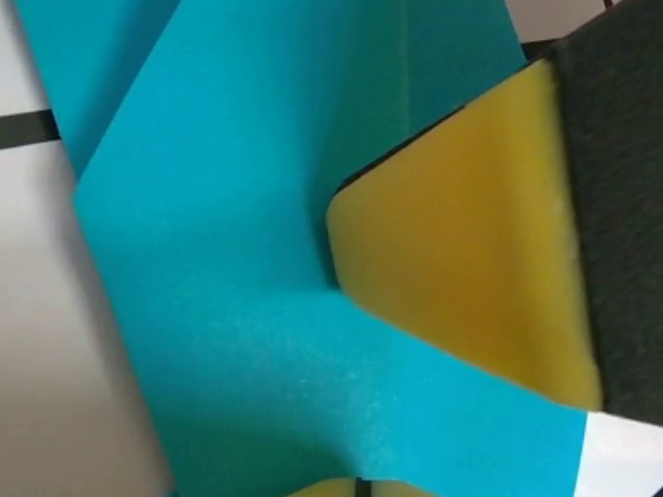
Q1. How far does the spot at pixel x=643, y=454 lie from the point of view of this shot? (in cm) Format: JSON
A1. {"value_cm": 13.7}

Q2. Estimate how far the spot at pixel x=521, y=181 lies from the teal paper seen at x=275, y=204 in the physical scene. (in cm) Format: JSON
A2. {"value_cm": 3.9}

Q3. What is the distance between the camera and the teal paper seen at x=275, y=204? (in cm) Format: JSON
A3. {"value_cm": 9.2}

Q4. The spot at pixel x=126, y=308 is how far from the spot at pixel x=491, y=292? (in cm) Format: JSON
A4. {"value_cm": 4.4}

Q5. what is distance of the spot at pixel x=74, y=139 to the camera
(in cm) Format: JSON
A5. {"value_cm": 8.4}

